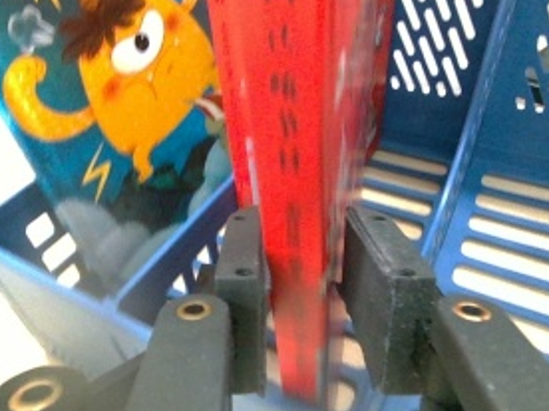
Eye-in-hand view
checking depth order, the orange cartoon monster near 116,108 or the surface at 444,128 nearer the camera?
The orange cartoon monster near 116,108.
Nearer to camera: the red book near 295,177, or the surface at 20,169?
The red book near 295,177.
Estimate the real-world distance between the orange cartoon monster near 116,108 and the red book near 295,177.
Around 15.6 cm.
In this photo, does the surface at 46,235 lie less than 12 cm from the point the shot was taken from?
No.
